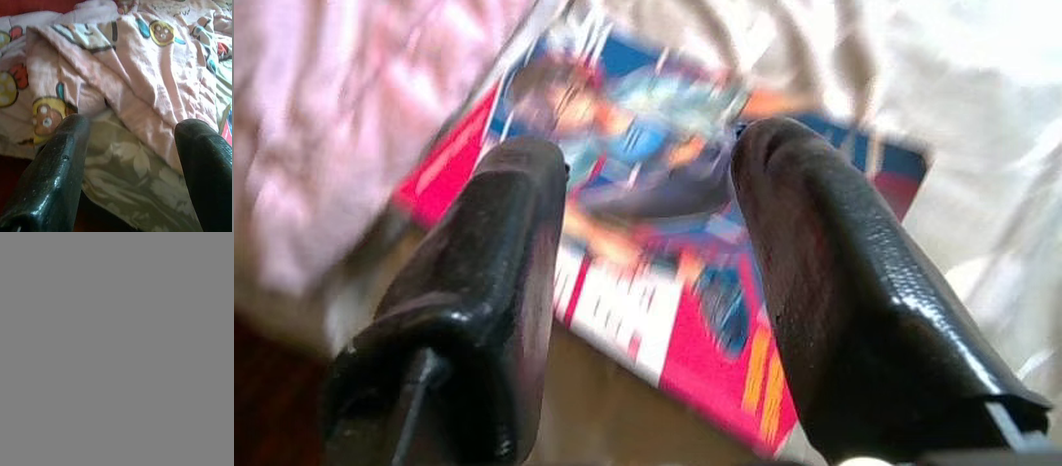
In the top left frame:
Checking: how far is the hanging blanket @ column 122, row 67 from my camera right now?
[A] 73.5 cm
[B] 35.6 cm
B
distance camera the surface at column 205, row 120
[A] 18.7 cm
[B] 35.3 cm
B
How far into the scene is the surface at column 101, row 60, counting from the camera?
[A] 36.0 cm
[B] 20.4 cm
A
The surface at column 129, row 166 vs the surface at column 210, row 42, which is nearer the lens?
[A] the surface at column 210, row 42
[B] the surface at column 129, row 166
B
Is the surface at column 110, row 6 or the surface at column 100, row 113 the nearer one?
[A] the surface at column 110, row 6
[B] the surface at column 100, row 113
B
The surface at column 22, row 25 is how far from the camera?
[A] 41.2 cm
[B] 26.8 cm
A
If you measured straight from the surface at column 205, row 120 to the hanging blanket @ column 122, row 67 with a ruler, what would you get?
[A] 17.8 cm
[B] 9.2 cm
A
